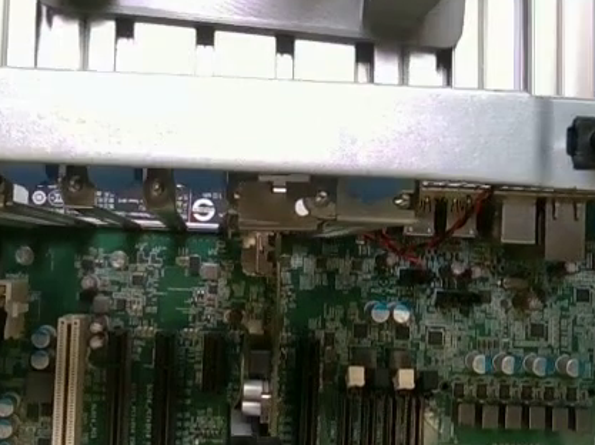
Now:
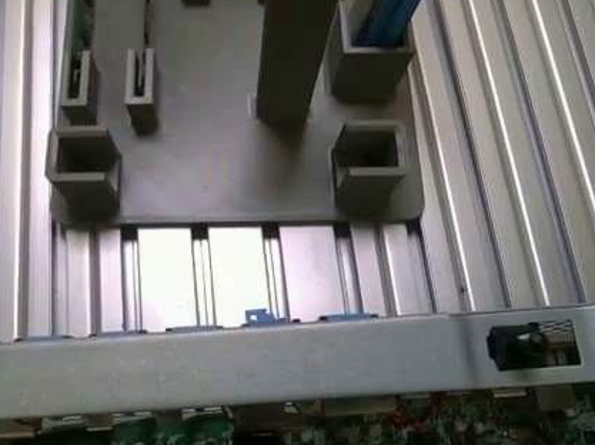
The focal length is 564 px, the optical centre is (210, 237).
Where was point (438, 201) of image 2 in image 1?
[477, 34]
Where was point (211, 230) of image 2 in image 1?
[219, 35]
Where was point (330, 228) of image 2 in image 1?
[352, 49]
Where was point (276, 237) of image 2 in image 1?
[289, 52]
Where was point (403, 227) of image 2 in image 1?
[432, 58]
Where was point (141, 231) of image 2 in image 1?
[139, 27]
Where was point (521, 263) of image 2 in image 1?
hidden
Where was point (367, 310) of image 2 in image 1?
hidden
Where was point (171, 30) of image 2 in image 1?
out of view
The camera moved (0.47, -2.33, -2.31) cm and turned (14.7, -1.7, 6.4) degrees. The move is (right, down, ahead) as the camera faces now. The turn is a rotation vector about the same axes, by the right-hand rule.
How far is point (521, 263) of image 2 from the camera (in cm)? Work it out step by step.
Same point in image 1: hidden, so can't triangulate
Depth: about 30.4 cm
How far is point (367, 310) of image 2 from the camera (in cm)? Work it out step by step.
Same point in image 1: hidden, so can't triangulate
Depth: about 29.9 cm
